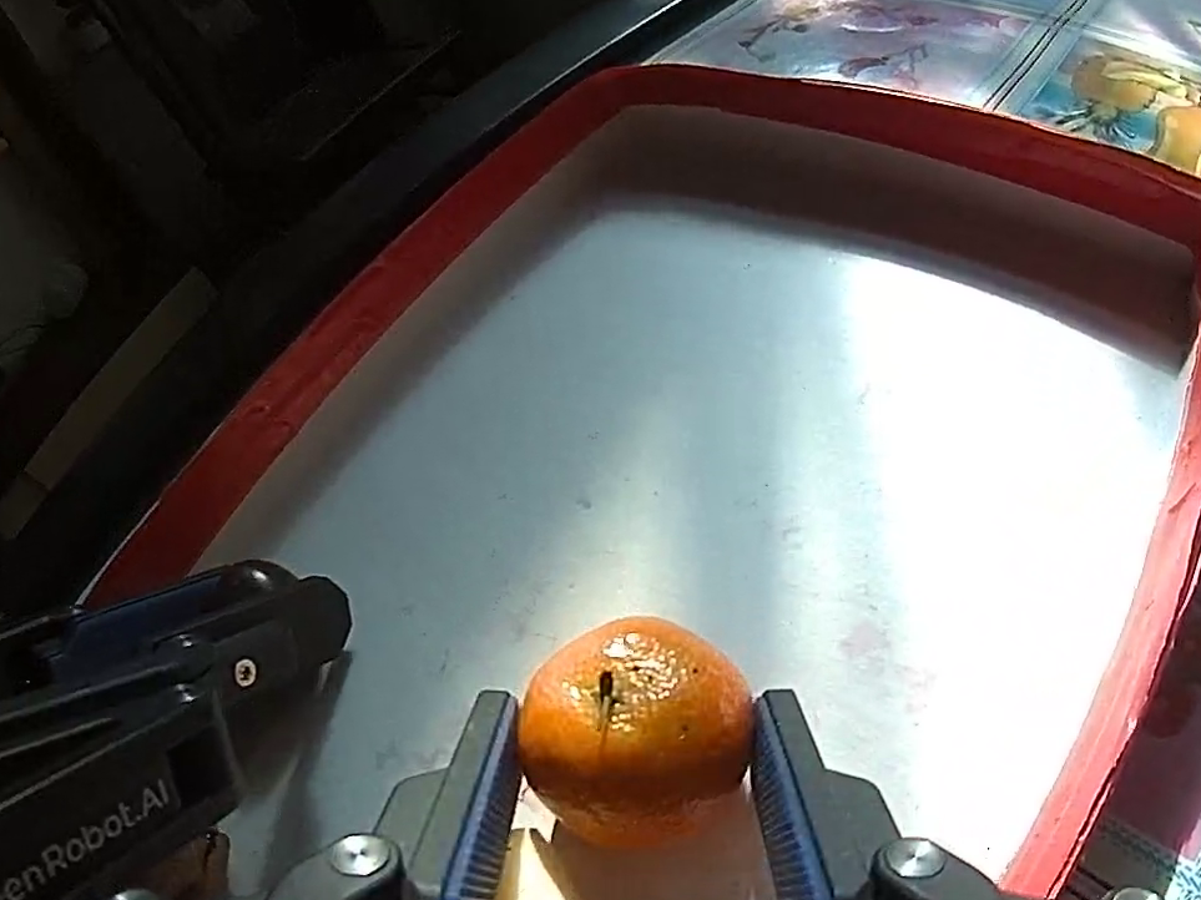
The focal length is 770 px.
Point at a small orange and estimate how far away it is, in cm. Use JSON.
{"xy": [636, 716], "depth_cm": 9.4}
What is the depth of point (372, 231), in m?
0.255
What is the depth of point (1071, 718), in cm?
11.1
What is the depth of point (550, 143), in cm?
22.0
